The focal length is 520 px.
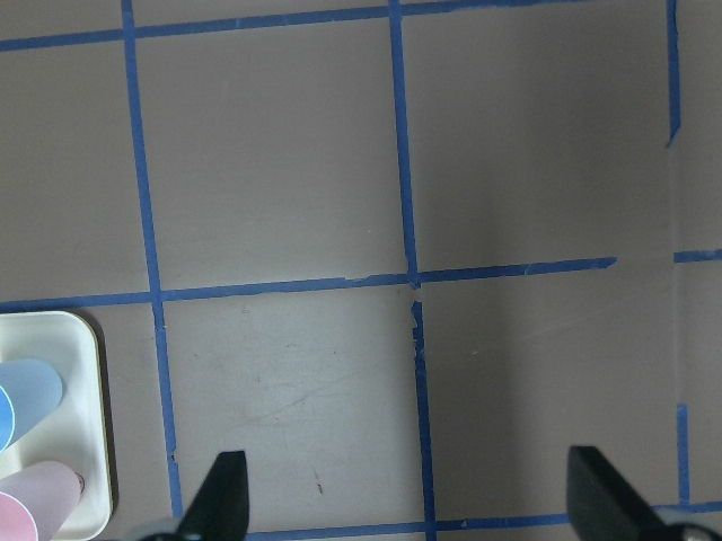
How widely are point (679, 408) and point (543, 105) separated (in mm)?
308

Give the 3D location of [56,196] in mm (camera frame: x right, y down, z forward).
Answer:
(-283, -70, 481)

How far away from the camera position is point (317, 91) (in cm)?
47.0

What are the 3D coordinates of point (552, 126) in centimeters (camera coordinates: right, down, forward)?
(16.9, -13.1, 46.9)

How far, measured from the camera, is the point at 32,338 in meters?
0.487

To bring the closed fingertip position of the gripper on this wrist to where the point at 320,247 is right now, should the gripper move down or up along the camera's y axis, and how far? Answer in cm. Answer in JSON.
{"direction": "up", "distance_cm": 8.1}

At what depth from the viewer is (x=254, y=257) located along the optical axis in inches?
18.99

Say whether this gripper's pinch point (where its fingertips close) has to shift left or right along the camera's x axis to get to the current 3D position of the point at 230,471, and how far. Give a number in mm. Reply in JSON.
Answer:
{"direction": "left", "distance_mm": 46}

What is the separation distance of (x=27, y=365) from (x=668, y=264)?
585 millimetres

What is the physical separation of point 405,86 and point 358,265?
166mm

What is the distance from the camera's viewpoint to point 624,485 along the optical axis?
0.401ft

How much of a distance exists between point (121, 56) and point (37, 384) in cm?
30.1

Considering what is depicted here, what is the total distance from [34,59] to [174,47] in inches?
5.07

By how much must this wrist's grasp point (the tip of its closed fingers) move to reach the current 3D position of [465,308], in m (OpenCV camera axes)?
(0.081, -0.025, 0.322)

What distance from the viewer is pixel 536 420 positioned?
0.490 m

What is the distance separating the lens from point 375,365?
0.488 meters

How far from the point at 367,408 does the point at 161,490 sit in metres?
0.213

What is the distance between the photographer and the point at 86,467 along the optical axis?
1.629 ft

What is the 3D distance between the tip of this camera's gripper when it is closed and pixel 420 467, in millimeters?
360

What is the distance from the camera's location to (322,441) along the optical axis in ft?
1.622

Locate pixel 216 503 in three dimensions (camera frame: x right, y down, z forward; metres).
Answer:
(-0.033, 0.052, 0.117)

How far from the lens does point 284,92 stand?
47.0cm
